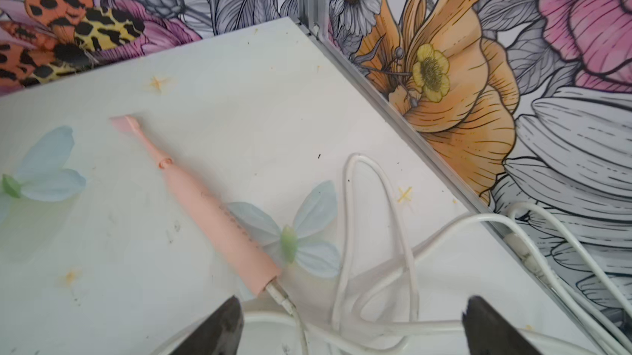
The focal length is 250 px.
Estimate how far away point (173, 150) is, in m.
0.265
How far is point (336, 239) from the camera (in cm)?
23.9
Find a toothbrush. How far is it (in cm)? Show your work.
Position in the image: (253, 265)
Endpoints: (183, 207), (206, 188)
Size in the image = sqrt((206 - 183)^2 + (207 - 188)^2) = 30 px
True size ≈ 2.6 cm
Depth = focal length * true size / size in the image = 250 * 2.6 / 30 = 21.7 cm
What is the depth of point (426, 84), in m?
0.335
